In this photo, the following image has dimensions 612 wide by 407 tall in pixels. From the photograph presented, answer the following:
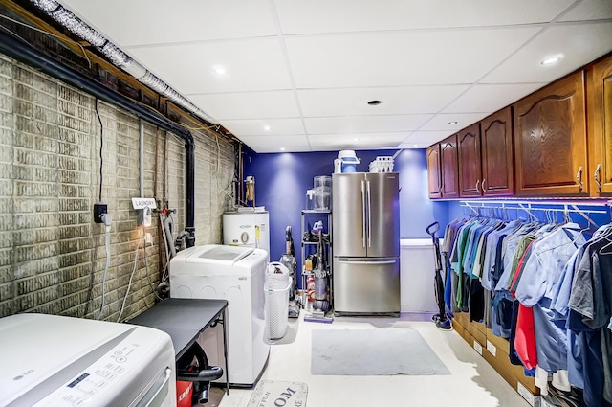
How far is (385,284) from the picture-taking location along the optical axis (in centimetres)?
368

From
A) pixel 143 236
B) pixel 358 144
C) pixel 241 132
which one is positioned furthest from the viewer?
pixel 358 144

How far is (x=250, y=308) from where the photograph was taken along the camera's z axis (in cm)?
219

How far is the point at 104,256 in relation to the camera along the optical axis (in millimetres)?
1682

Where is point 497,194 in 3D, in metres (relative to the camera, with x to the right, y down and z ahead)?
(1.65, -0.07, 2.48)

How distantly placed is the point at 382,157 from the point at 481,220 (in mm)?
1612

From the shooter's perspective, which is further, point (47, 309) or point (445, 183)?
point (445, 183)

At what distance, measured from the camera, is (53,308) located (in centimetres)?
138

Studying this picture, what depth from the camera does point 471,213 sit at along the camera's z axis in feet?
11.5

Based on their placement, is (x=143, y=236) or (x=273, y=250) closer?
(x=143, y=236)

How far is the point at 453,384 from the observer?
7.71 ft

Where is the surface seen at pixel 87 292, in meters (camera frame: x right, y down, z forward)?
(-1.18, 0.48, 1.56)

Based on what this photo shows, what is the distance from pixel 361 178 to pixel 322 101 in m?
1.64

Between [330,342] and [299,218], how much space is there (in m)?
1.87

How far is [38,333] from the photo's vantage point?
39.7 inches

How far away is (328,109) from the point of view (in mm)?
2445

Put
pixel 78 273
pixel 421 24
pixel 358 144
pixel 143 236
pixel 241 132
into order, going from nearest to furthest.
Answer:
pixel 421 24, pixel 78 273, pixel 143 236, pixel 241 132, pixel 358 144

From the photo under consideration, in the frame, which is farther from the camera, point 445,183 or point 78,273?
point 445,183

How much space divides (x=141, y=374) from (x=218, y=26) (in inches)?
54.8

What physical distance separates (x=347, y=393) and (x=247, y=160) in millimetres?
3278

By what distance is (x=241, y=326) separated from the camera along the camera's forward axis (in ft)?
7.19

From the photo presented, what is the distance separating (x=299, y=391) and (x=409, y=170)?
10.6ft

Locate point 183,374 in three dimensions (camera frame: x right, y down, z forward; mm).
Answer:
(-645, 899, 1517)
